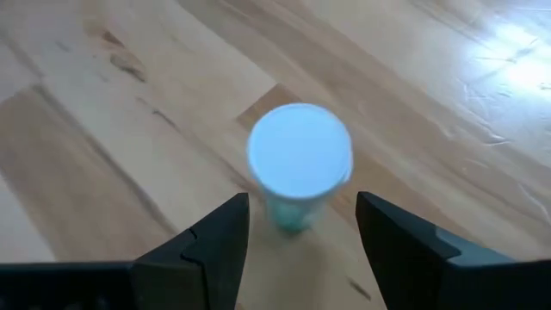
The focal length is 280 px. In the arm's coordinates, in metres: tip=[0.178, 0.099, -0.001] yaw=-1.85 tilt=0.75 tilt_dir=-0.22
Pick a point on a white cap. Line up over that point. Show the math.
White cap: at (300, 162)
Going straight down, the gripper lands at: (307, 202)
Offset right in the picture ≈ -0.003 m
Offset up in the picture ≈ 0.001 m
Picture right, in the arm's axes = (cos(yaw), sin(yaw)) = (cos(-1.85), sin(-1.85)) = (-0.276, -0.961)
Picture up, in the arm's axes = (-sin(yaw), cos(yaw)) = (0.961, -0.276)
Move = offset right × picture right + offset up × picture up = -0.003 × (-0.276, -0.961) + 0.001 × (0.961, -0.276) = (0.002, 0.003) m
Target = tip + move = (0.178, 0.099) + (0.002, 0.003) = (0.180, 0.102) m
Length of the move = √(0.002² + 0.003²) = 0.004 m
Lined up to begin with (within 0.02 m)? 0.004 < 0.02, so yes
